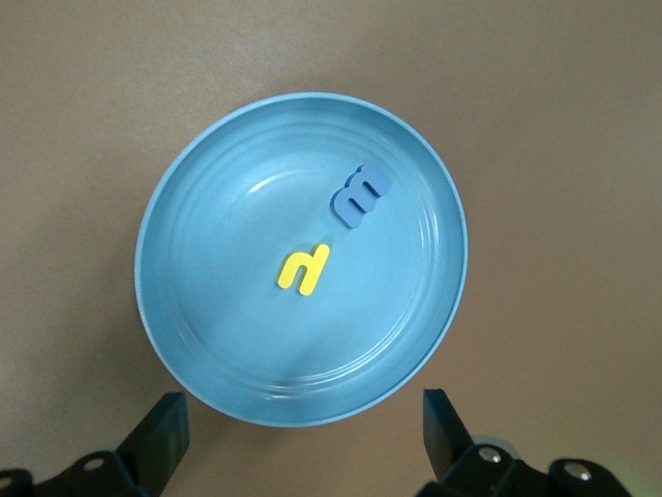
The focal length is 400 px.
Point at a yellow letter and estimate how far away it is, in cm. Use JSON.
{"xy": [302, 268], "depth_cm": 24.7}
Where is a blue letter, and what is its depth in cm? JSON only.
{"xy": [359, 196], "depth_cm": 24.4}
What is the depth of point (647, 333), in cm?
36.5
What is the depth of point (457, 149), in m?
0.268
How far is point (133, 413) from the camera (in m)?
0.239
